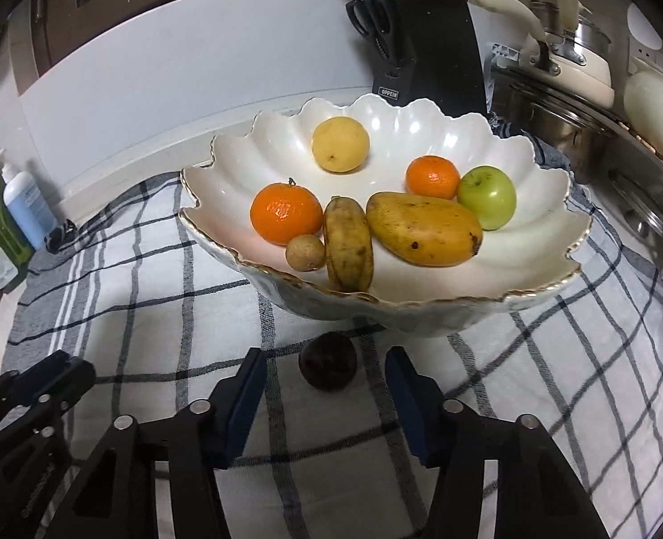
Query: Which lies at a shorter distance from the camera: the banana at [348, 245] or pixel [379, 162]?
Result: It's the banana at [348, 245].
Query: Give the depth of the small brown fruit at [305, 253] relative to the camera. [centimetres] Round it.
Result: Estimated at 16 centimetres.
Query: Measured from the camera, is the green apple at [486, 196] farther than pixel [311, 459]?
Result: yes
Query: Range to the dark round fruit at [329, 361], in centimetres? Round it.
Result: Roughly 12 centimetres from the viewpoint.
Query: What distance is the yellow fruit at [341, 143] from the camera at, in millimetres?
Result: Roughly 228 millimetres from the viewpoint.
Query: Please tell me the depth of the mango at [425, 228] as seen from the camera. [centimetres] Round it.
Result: That's 15 centimetres.
